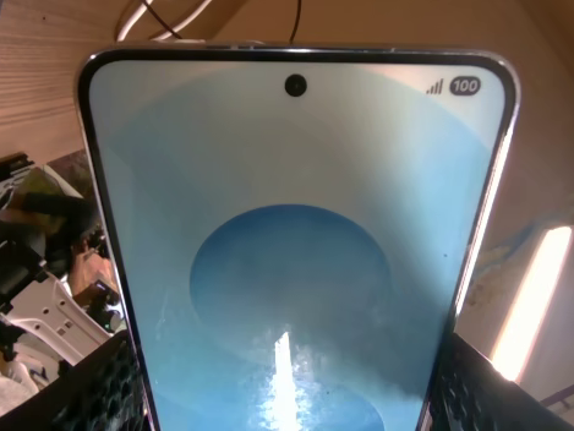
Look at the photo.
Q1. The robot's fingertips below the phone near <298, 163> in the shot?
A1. yes

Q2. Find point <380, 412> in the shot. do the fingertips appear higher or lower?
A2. higher

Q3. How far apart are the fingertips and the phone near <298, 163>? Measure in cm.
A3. 5.0 centimetres

